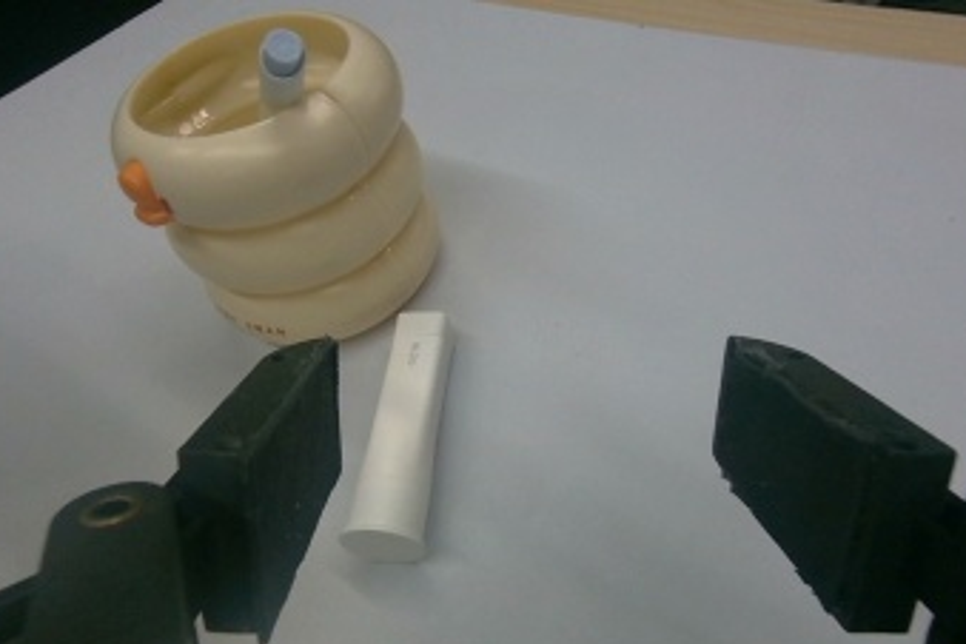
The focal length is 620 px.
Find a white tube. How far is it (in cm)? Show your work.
Position in the image: (403, 428)
Endpoints: (381, 559), (413, 310)
Apparent span = √((413 - 381)² + (559 - 310)²) = 251 px
True span ≈ 9.0 cm
Depth = focal length × true span / apparent span = 620 × 9.0 / 251 = 22.2 cm
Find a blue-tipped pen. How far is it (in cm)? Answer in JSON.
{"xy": [283, 64], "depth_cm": 16.9}
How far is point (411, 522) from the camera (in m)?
0.184
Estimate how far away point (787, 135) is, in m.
0.289
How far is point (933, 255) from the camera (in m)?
0.235
